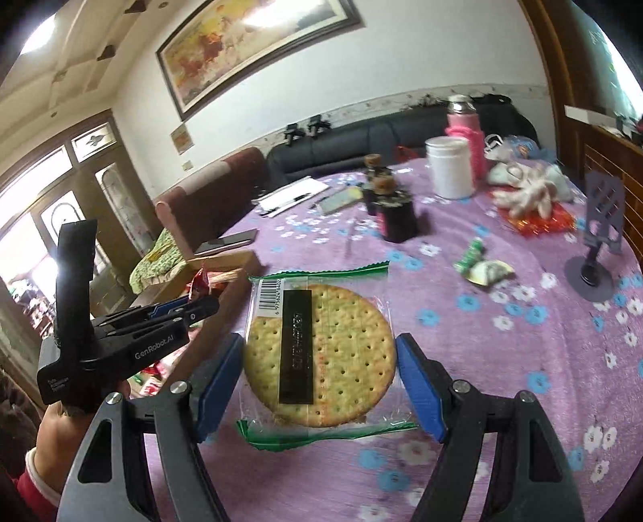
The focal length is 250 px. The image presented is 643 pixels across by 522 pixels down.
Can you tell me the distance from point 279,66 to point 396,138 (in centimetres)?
107.2

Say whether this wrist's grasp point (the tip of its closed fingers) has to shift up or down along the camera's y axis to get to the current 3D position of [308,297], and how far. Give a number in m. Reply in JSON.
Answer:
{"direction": "up", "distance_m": 0.022}

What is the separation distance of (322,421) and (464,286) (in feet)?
0.743

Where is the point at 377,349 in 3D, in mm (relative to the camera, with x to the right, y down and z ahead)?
(27, 38, 111)

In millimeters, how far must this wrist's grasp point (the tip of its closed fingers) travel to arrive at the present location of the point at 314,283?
30

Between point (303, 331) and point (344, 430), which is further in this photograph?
point (303, 331)

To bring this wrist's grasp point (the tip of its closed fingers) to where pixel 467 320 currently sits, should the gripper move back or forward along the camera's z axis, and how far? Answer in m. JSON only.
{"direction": "forward", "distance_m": 0.081}

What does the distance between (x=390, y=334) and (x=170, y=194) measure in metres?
1.571

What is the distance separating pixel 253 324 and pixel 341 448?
0.429 ft

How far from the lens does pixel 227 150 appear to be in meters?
2.020

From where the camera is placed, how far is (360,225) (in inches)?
17.10

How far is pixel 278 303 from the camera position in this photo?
12.7 centimetres

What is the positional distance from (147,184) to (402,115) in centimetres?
328.4

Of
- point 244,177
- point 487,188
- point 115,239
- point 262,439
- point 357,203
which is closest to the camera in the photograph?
point 262,439

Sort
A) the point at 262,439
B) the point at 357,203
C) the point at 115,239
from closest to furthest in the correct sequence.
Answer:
1. the point at 262,439
2. the point at 357,203
3. the point at 115,239

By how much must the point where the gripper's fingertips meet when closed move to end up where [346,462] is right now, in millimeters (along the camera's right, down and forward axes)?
(19, 112, 17)

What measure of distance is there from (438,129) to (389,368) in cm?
149.1

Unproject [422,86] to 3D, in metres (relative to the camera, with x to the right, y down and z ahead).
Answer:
(0.661, -1.181, 1.165)

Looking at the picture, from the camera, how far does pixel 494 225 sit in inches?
11.33

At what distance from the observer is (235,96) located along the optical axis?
1622 mm

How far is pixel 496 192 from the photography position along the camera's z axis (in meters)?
0.326

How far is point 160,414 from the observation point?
0.180 feet

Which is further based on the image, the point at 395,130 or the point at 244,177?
the point at 244,177

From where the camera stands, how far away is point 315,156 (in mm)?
1505

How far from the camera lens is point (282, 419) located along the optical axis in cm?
9.3

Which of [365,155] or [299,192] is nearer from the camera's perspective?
[299,192]

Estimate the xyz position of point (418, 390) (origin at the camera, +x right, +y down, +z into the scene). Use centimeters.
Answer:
(3.7, 4.6, 8.1)
